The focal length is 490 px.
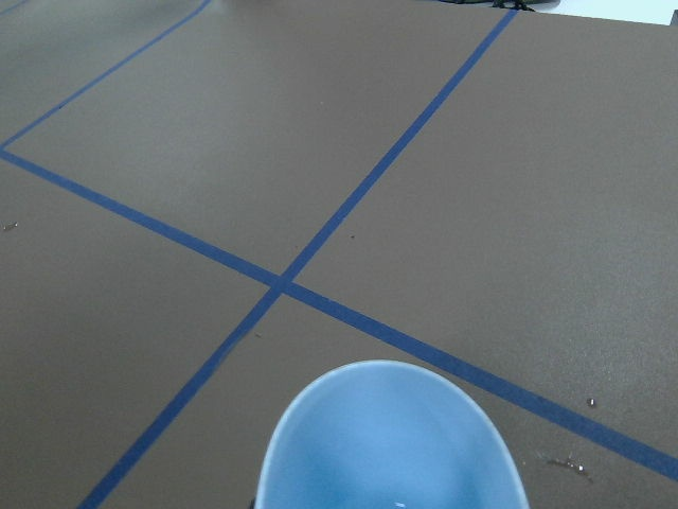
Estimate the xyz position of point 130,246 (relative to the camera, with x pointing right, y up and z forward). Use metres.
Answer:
(-0.160, 0.005, 0.376)

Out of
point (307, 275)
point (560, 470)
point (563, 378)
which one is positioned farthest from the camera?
point (307, 275)

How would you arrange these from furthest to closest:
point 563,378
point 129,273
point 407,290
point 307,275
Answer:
point 129,273 > point 307,275 > point 407,290 > point 563,378

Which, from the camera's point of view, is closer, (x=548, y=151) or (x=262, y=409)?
(x=262, y=409)

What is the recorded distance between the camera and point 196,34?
23.78 inches

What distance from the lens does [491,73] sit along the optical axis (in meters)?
0.44

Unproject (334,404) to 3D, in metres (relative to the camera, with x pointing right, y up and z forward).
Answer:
(-0.002, -0.048, 0.154)

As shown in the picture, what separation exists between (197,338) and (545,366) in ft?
0.67

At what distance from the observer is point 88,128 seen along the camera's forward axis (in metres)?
0.50

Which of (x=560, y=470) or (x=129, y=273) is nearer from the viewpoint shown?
(x=560, y=470)

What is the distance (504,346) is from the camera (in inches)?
10.55

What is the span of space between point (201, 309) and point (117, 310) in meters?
0.06

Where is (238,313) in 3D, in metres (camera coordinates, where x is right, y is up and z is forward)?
(-0.065, -0.039, 0.316)

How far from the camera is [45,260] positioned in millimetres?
382

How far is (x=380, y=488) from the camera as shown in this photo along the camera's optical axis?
0.18m

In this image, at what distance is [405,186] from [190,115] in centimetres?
24.7

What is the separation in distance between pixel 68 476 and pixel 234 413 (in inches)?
3.74

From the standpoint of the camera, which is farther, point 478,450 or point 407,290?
point 407,290

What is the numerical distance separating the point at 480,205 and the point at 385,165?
0.08 m

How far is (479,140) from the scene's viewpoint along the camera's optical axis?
1.258ft

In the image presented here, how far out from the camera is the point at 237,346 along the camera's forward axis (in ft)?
0.98

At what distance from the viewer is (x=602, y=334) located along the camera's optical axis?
26.3cm

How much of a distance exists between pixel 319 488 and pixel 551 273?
20.0cm
